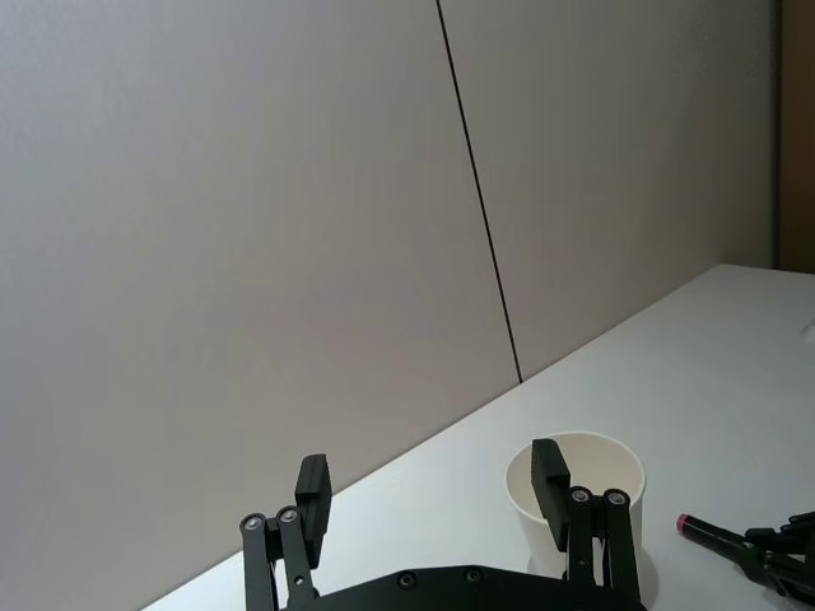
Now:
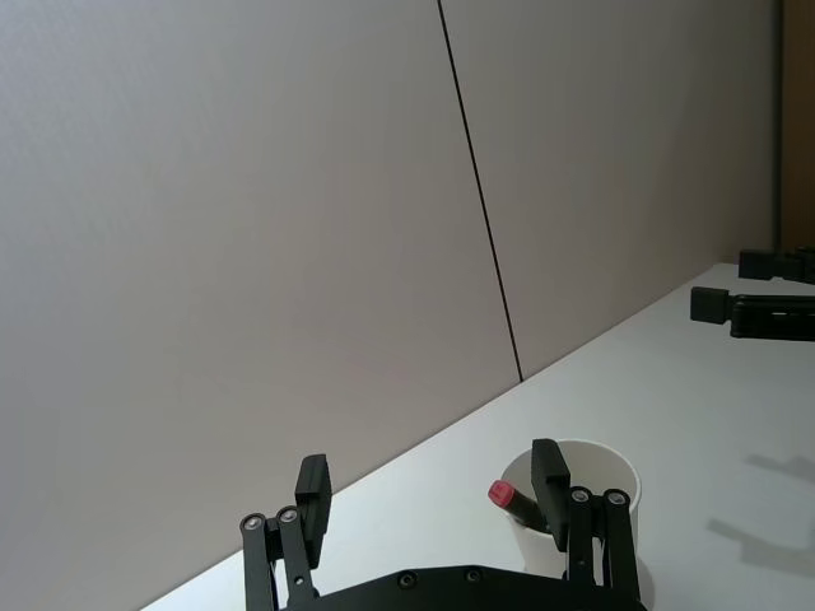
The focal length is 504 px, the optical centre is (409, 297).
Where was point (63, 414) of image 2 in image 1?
[64, 413]
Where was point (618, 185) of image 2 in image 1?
[617, 185]
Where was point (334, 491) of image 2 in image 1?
[334, 491]
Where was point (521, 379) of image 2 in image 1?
[520, 380]
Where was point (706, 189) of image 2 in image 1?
[705, 189]
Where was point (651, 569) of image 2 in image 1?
[657, 564]
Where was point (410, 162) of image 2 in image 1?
[410, 162]
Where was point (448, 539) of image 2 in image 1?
[449, 538]
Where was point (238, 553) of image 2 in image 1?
[239, 553]
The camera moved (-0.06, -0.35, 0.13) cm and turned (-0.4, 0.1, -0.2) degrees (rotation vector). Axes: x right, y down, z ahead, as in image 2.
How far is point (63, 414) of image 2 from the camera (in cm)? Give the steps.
In image 1: (64, 413)
Lens distortion: small
Corrected for the turn = (64, 413) rotated by (0.4, -0.1, 0.2) degrees = (63, 408)
Parallax in y = 408 - 414 = -6 px, too small to triangulate
Estimated depth ≈ 39.1 cm
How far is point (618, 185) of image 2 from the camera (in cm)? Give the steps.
In image 1: (617, 185)
Lens distortion: small
Corrected for the turn = (617, 185) rotated by (0.4, -0.1, 0.2) degrees = (617, 182)
Parallax in y = 182 - 185 = -3 px, too small to triangulate
Estimated depth ≈ 65.2 cm
